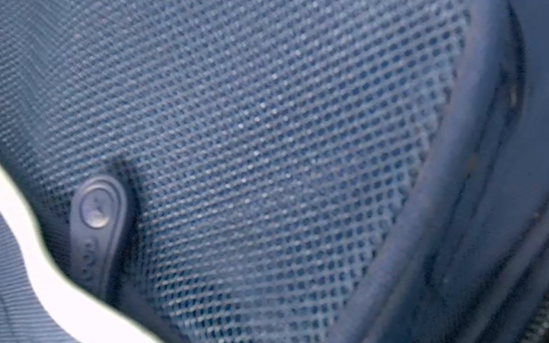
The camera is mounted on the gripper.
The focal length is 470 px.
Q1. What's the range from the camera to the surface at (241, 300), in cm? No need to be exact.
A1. around 9 cm

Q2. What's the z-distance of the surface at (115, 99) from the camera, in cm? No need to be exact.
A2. around 11 cm

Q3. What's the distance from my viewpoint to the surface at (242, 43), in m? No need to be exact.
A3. around 0.09 m

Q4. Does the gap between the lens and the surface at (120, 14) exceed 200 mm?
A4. no

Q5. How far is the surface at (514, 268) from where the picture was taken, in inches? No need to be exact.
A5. around 3 in

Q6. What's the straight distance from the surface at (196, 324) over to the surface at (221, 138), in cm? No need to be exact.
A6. around 3 cm

